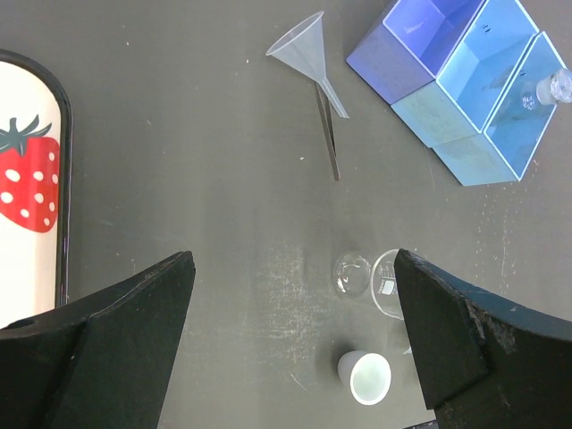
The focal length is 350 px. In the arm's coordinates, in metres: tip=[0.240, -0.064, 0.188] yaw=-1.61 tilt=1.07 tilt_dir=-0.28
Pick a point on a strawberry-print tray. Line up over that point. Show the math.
Strawberry-print tray: at (34, 105)
Spot straight below the gripper: (216, 263)
Offset right in the picture ≈ -0.143 m
Offset up in the picture ≈ 0.116 m
Picture right, in the arm's axes = (cos(yaw), sin(yaw)) = (cos(-1.61), sin(-1.61)) = (-0.039, -0.999)
Picture up, in the arm's axes = (-sin(yaw), cos(yaw)) = (0.999, -0.039)
Move = offset right × picture right + offset up × picture up = -0.143 × (-0.039, -0.999) + 0.116 × (0.999, -0.039) = (0.121, 0.138) m
Goal = tip + move = (0.240, -0.064) + (0.121, 0.138) = (0.361, 0.074) m
Distance to move = √(0.121² + 0.138²) = 0.184 m
Lined up already (within 0.02 m)? 0.184 ≥ 0.02, so no
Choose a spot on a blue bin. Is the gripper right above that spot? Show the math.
Blue bin: at (451, 107)
Spot straight below the gripper: (216, 263)
Offset right in the picture ≈ 0.212 m
Offset up in the picture ≈ 0.152 m
Picture right, in the arm's axes = (cos(yaw), sin(yaw)) = (cos(-1.61), sin(-1.61)) = (-0.039, -0.999)
Picture up, in the arm's axes = (-sin(yaw), cos(yaw)) = (0.999, -0.039)
Move = offset right × picture right + offset up × picture up = 0.212 × (-0.039, -0.999) + 0.152 × (0.999, -0.039) = (0.144, -0.218) m
Goal = tip + move = (0.240, -0.064) + (0.144, -0.218) = (0.384, -0.282) m
Distance to move = √(0.144² + (-0.218)²) = 0.261 m
Lined up (within 0.02 m)? 0.261 ≥ 0.02, so no
